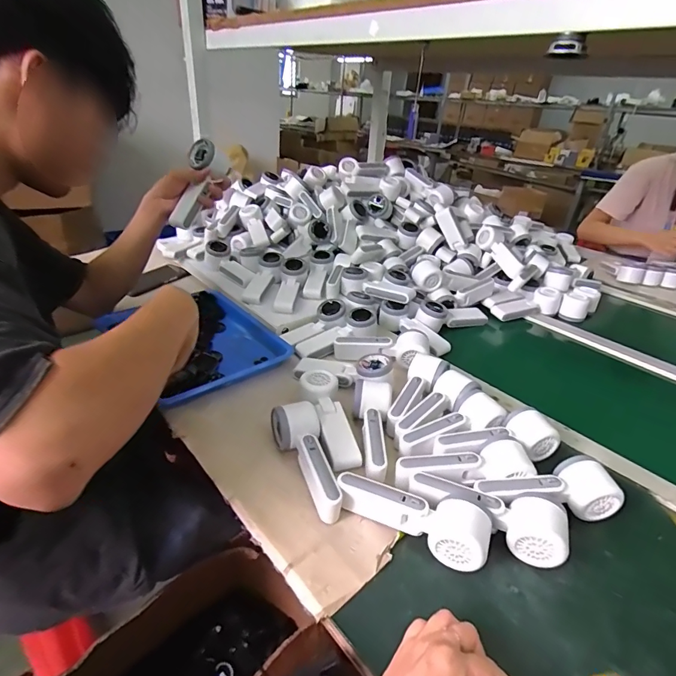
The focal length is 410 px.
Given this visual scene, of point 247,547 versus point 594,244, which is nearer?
point 247,547

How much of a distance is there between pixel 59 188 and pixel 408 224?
0.757 metres

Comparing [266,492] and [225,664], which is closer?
[266,492]

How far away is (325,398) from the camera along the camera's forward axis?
0.599 meters

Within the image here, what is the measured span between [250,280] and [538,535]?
2.308ft

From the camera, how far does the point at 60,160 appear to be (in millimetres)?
629

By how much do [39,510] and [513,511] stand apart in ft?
1.419

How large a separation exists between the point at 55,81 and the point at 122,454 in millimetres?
521

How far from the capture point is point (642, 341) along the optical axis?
53.84 inches

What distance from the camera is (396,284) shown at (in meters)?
0.910

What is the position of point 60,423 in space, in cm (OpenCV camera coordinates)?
(-19.1, 5.9, 28.3)

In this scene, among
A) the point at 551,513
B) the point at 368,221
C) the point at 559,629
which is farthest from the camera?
the point at 368,221

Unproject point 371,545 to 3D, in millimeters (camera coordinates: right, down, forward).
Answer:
(36, 224, 444)

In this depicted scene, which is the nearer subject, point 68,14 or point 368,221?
point 68,14

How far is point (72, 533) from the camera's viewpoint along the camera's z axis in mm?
532

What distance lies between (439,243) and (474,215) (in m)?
0.191

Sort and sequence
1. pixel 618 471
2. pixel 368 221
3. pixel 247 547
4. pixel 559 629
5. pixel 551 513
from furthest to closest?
1. pixel 368 221
2. pixel 247 547
3. pixel 618 471
4. pixel 551 513
5. pixel 559 629

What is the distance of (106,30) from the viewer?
0.626 metres

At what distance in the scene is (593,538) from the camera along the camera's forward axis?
0.471 metres

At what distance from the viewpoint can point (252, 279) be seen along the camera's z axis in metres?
0.903

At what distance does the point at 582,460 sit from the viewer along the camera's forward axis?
1.632 ft

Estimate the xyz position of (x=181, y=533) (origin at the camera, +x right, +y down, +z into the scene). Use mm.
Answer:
(-250, 312, 657)

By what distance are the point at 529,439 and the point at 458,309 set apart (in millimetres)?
417
